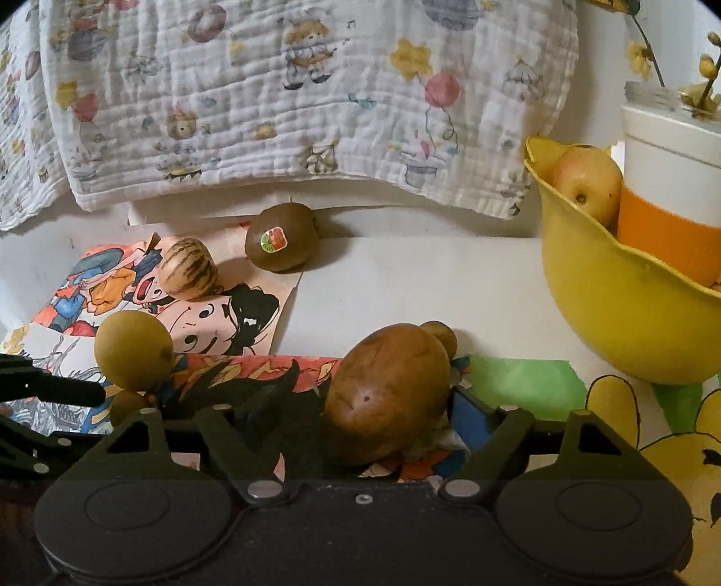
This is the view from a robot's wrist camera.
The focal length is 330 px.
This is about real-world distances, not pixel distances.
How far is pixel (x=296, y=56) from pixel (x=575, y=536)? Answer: 28.0 centimetres
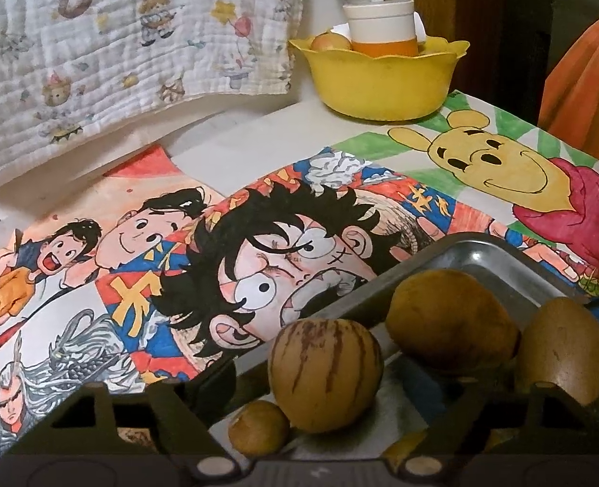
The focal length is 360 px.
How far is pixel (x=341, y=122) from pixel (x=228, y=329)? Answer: 30.7 centimetres
